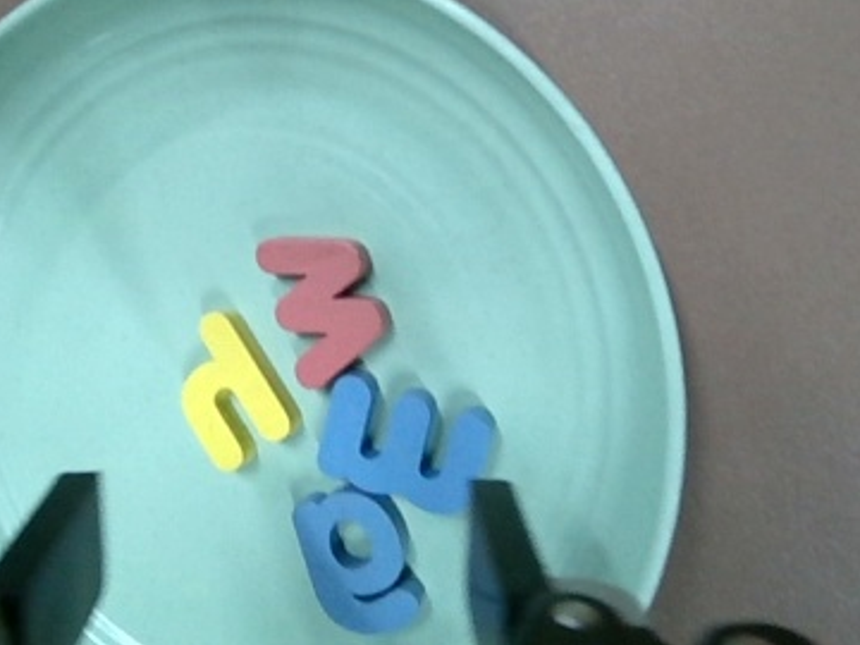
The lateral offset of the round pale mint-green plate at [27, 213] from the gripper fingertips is 7.1 cm left.
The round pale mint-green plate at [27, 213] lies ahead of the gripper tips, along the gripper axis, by 7.8 cm.
